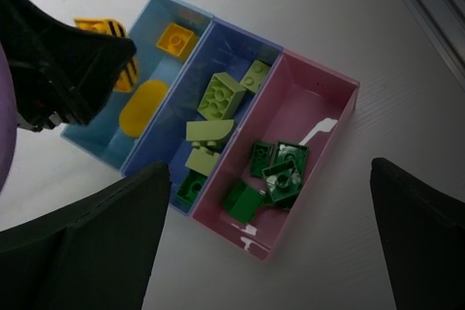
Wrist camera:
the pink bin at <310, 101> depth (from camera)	396 millimetres.
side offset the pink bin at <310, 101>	Right 35 millimetres.
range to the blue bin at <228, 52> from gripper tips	277 millimetres.
